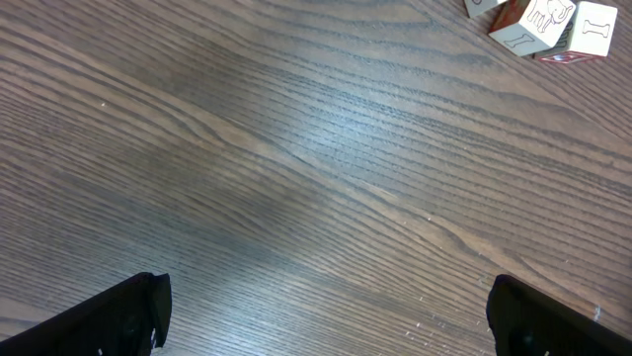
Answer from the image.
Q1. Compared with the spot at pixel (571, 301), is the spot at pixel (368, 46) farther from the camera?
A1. Nope

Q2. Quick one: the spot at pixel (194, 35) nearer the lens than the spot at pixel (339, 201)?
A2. Yep

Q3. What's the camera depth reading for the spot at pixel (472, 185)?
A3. 24.5 centimetres

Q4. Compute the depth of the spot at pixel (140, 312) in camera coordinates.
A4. 8.3 centimetres

